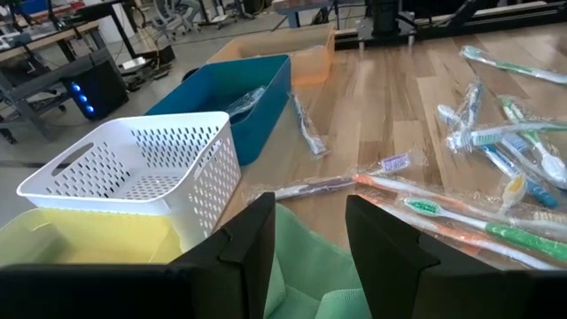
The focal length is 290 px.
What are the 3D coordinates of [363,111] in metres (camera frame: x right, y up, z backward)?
(0.122, 0.079, -0.446)

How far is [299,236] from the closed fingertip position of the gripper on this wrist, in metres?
0.174

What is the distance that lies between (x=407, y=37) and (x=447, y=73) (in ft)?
0.660

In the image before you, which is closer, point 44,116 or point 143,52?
point 44,116

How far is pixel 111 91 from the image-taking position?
315.3cm

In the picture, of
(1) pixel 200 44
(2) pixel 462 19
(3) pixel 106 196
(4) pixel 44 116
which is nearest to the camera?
(3) pixel 106 196

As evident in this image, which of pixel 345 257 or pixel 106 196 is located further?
pixel 106 196

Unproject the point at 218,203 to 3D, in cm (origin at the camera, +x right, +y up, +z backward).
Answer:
(-7.2, -4.5, -31.0)

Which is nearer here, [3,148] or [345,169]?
[345,169]

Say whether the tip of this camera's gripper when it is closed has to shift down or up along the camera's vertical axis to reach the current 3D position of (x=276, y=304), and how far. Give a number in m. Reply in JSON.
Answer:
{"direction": "down", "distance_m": 0.090}

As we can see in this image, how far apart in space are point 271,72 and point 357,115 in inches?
7.99

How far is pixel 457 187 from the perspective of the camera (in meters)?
0.286

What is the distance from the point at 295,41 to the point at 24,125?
13.126 feet

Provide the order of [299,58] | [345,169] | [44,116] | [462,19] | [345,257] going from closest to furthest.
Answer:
1. [345,257]
2. [345,169]
3. [299,58]
4. [462,19]
5. [44,116]

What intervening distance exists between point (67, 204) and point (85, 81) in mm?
3271

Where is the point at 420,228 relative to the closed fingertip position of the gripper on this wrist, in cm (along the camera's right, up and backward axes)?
(10.9, -3.9, -14.1)

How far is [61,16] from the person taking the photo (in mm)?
3276

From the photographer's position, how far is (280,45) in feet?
2.325

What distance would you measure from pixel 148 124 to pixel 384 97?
1.175 ft

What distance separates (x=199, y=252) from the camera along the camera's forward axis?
0.209 ft

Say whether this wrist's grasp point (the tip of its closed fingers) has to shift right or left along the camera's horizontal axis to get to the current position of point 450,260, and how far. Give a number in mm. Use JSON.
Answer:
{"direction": "right", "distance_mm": 25}

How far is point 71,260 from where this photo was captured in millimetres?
300

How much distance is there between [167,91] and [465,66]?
3.328m

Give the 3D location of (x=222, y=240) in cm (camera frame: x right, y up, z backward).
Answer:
(-1.5, -1.9, -6.9)

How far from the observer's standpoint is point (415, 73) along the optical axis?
20.34 inches

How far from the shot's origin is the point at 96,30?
3422mm

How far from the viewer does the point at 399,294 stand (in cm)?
6.7
